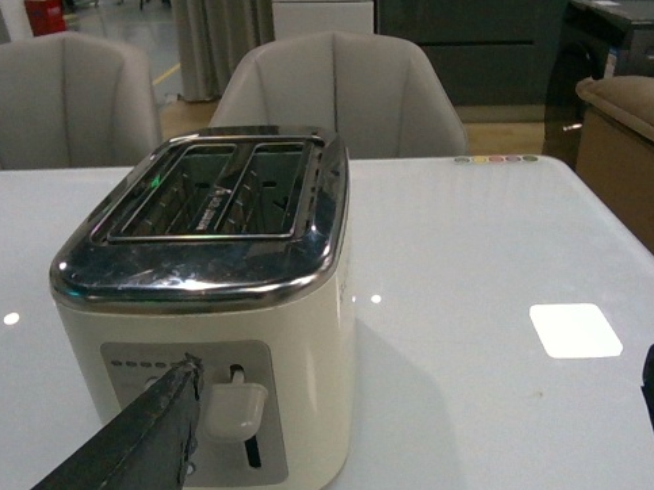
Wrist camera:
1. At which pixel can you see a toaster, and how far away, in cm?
(213, 303), 25.0cm
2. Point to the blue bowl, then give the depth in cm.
There isn't a blue bowl in this view.
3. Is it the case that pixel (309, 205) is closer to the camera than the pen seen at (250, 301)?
I don't see a pen.
